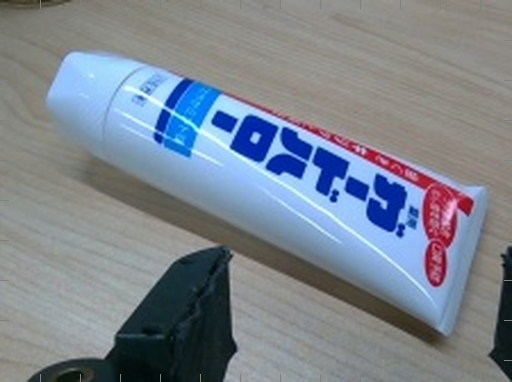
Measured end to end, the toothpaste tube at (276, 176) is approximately 15.4 cm.
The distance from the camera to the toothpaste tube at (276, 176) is 15.6 cm.
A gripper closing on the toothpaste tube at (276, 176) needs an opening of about 4.0 cm.
